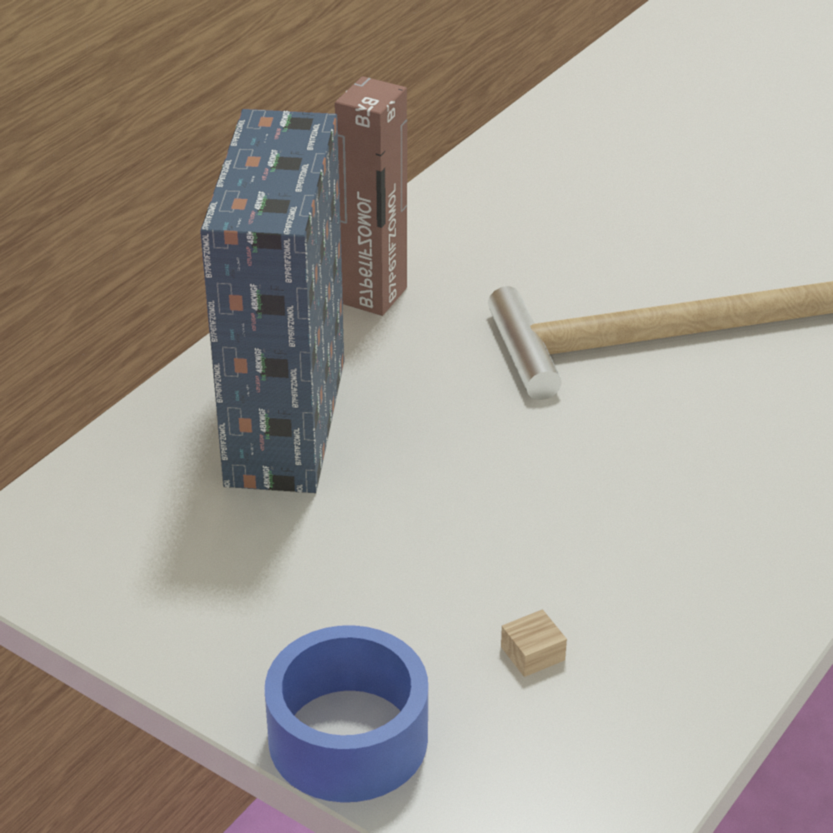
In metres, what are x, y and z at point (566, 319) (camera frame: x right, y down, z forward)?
(0.114, -0.074, 1.370)

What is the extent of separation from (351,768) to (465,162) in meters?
0.71

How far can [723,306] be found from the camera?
138.3 centimetres

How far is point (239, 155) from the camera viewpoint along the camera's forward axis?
118.6cm

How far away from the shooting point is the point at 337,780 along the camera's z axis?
1.03 metres

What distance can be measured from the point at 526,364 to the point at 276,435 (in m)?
0.21

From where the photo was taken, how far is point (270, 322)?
1.16 m

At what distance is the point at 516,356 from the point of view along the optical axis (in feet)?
4.40

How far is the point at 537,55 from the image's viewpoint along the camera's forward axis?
6.924 ft

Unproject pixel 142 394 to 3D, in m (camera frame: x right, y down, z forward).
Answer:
(-0.204, -0.016, 1.336)

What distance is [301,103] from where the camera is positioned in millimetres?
1742

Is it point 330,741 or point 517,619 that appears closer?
point 330,741

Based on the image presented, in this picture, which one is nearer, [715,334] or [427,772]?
[427,772]

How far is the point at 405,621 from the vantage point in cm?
115.8

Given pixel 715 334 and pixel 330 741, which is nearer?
pixel 330 741

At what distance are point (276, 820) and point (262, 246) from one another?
1242mm

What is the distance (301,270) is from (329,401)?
0.18 m
